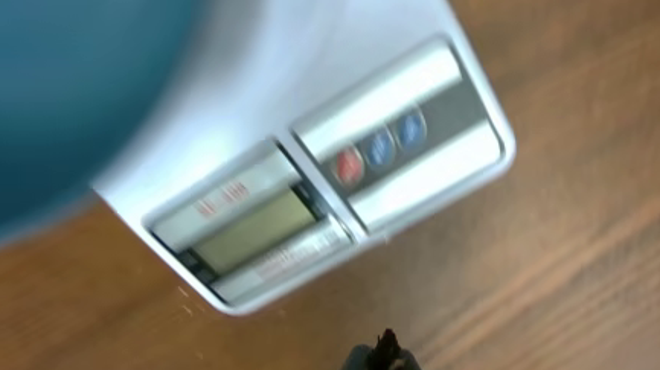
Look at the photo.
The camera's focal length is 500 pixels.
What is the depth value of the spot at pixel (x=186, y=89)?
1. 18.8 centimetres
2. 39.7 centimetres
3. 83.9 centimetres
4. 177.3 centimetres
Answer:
1. 18.8 centimetres
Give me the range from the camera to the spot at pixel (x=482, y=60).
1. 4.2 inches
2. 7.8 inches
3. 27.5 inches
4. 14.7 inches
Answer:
2. 7.8 inches
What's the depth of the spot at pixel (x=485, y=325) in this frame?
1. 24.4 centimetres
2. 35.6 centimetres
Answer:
1. 24.4 centimetres
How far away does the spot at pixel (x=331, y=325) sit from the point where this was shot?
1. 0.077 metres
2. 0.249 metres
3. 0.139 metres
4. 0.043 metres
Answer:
2. 0.249 metres
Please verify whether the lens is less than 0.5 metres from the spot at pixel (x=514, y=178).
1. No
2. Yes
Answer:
2. Yes
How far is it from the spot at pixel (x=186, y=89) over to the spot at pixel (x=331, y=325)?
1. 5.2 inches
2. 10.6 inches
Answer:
1. 5.2 inches
